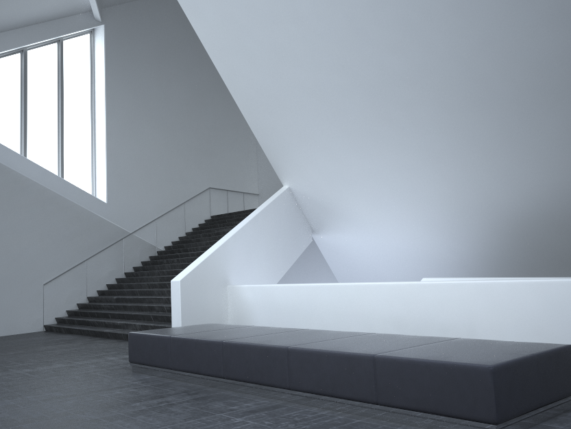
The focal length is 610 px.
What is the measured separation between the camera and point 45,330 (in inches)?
659

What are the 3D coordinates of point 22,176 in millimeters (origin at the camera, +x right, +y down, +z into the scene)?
(-7228, -1054, 16485)

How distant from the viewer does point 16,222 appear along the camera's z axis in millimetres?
16233

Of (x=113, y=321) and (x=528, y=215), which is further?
(x=113, y=321)

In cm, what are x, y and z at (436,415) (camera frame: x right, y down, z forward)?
(124, 165, 507)

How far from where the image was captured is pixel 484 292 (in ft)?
29.1

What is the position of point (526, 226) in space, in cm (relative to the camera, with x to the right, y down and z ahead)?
(473, 23, 1207)

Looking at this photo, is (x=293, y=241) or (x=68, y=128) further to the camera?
(x=68, y=128)

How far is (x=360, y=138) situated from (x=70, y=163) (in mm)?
9996

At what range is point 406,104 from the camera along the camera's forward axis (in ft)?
36.8

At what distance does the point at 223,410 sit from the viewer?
20.1 feet

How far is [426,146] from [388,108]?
1.07 meters

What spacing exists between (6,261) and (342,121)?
9.63 meters

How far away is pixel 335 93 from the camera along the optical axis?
40.2 feet

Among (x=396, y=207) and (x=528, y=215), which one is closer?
(x=528, y=215)

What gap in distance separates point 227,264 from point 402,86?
18.1 ft

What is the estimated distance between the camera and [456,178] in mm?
12145

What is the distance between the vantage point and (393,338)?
673 cm

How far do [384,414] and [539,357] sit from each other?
142 centimetres

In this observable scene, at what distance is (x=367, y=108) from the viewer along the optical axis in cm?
1202

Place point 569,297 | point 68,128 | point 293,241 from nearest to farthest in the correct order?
point 569,297
point 293,241
point 68,128

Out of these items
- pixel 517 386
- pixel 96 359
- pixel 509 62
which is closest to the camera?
pixel 517 386

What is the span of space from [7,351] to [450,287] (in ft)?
28.4
